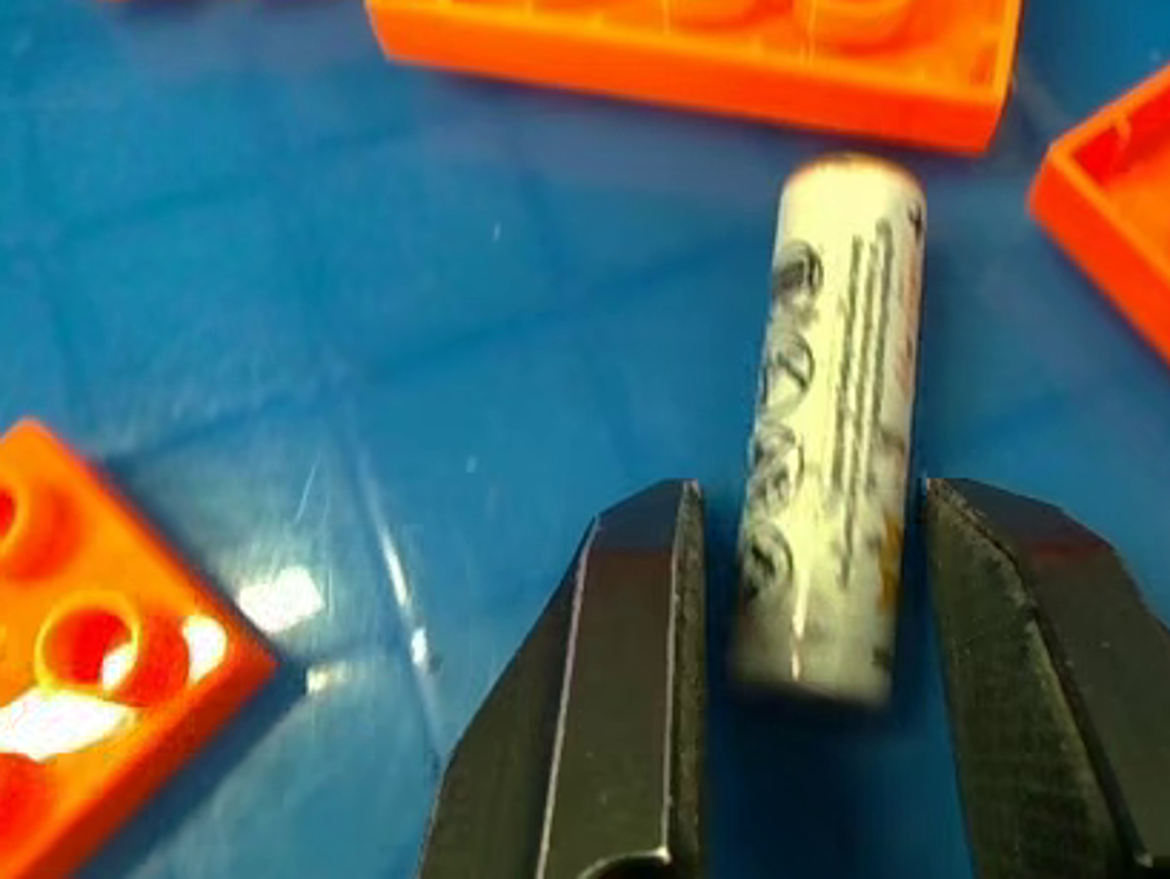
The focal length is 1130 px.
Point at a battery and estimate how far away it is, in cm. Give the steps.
Pixel: (831, 419)
Edge pixels: (752, 421), (912, 435)
Apparent size = sqrt((912 - 752)**2 + (435 - 421)**2) = 161 px
True size ~ 1.5 cm
Distance from the camera = focal length * true size / apparent size = 1130 * 1.5 / 161 = 10.5 cm
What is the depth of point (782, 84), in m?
0.112
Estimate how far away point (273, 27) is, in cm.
12.9
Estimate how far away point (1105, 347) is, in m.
0.113
